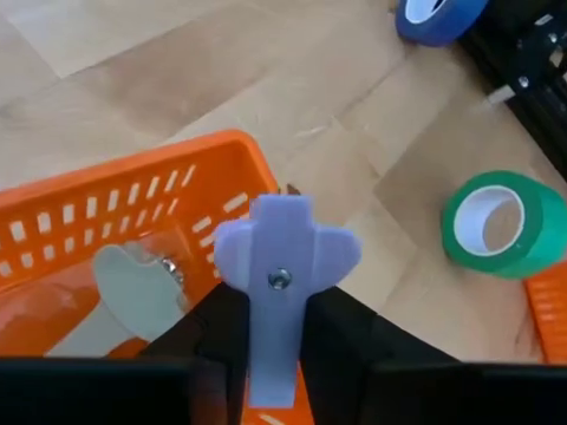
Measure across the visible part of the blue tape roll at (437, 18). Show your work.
Physical size ~ 5.3 cm
Edge pixels: (396, 23), (473, 23)
Size in pixels = 473 - 396 = 77 px
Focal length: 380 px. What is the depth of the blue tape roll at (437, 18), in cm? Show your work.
Distance = focal length * physical size / size in pixels = 380 * 5.3 / 77 = 26.2 cm
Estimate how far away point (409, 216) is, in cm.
24.0
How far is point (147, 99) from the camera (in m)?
0.18
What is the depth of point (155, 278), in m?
0.12
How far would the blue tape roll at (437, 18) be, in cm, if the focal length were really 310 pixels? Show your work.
Distance = focal length * physical size / size in pixels = 310 * 5.3 / 77 = 21.3 cm
